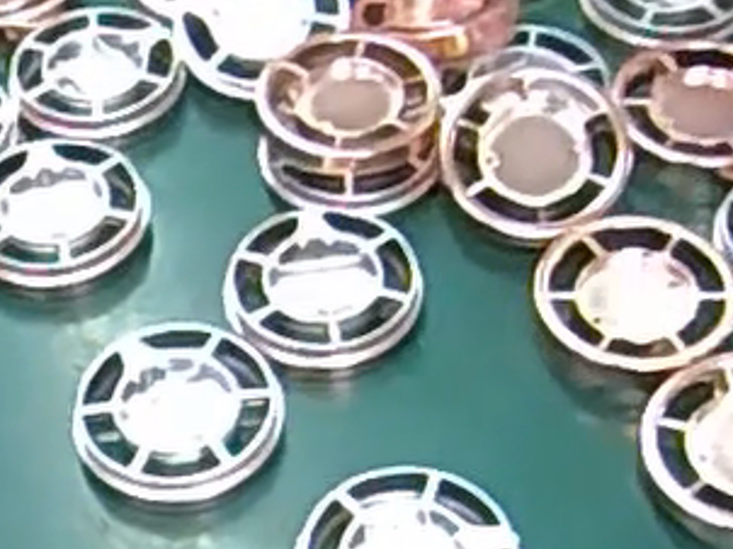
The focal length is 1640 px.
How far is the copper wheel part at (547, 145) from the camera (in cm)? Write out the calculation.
Endpoints: (436, 156), (633, 156)
Actual size ≈ 4.2 cm
Size in the image = 633 − 436 = 197 px
Depth = focal length × actual size ÷ size in the image = 1640 × 4.2 ÷ 197 = 35.0 cm
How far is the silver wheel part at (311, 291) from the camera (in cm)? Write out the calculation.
Endpoints: (221, 291), (425, 291)
Actual size ≈ 4.1 cm
Size in the image = 425 − 221 = 204 px
Depth = focal length × actual size ÷ size in the image = 1640 × 4.1 ÷ 204 = 33.0 cm
